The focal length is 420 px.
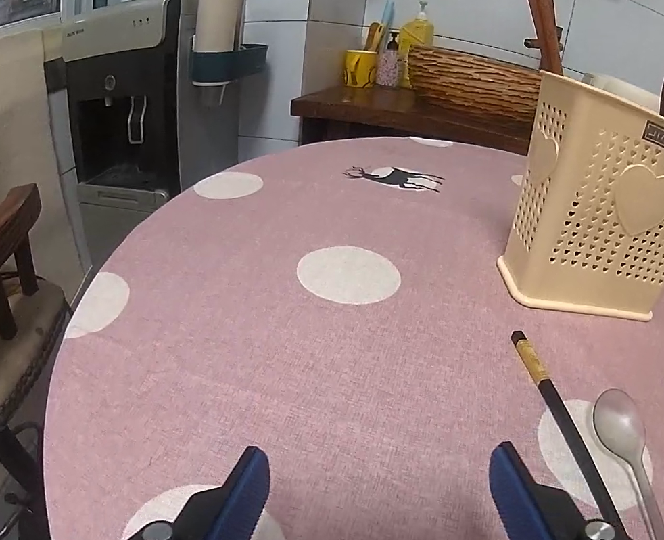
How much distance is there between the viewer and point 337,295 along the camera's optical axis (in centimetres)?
26.5

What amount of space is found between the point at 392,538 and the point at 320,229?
0.812 ft

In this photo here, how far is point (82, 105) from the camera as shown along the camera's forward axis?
2.528 ft

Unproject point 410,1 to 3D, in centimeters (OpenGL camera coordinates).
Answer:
(20.2, 82.3, -104.6)

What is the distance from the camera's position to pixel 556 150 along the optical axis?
0.218 metres

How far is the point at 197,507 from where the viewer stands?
0.078m

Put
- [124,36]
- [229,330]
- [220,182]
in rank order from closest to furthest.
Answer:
[229,330] → [220,182] → [124,36]

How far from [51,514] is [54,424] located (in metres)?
0.052

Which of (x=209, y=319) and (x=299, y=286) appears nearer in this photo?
(x=209, y=319)

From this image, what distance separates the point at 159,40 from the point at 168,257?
0.576 m

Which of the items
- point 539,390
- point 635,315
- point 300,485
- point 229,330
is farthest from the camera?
point 635,315

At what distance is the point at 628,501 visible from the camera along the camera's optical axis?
0.455ft

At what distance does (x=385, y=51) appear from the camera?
1031 mm

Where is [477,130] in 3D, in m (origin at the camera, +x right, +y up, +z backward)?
(0.278, 0.287, -0.760)

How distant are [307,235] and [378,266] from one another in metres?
0.067

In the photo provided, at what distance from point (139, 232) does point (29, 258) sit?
226mm

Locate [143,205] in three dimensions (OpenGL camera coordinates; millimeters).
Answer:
(-416, 155, -846)

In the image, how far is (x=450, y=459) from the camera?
0.166 m

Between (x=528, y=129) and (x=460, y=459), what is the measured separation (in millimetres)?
832

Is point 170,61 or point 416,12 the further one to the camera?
point 416,12

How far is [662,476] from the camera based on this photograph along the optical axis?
147mm

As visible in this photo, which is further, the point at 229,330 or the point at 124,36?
the point at 124,36

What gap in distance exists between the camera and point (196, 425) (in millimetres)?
177
